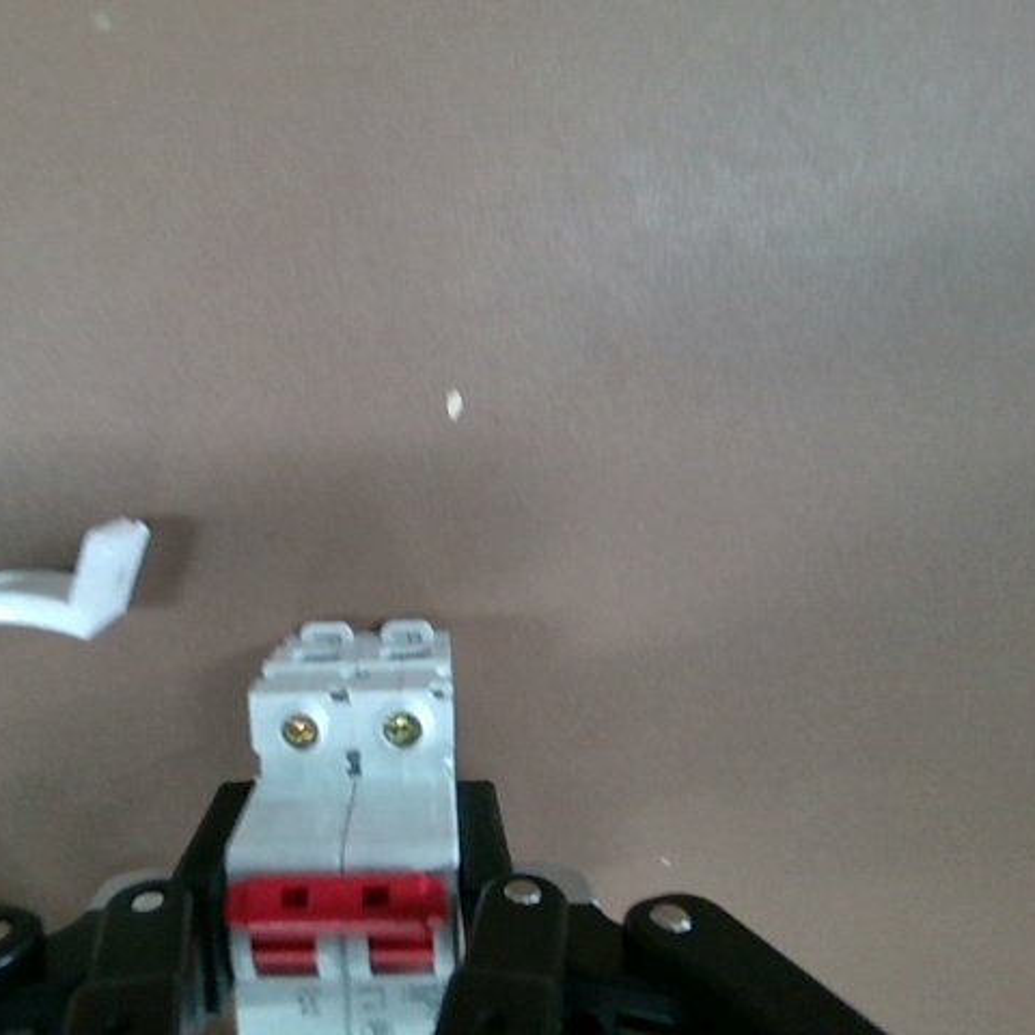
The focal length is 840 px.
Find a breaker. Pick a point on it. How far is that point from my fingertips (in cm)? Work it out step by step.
Where the fingertips would meet: pixel (355, 824), depth ≈ 16.4 cm
Breaker: pixel (341, 861), depth ≈ 12.6 cm
Ahead = object depth - fingertip depth = 12.6 - 16.4 = -3.8 cm
Right of the fingertips ≈ 0.0 cm
Down from the fingertips ≈ -0.8 cm
Distance = sqrt(ahead^2 + right^2 + down^2) = sqrt((-3.8)^2 + 0.0^2 + (-0.8)^2) = 3.9 cm
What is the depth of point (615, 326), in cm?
17.2
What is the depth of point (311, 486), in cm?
17.9
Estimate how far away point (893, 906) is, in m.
0.19
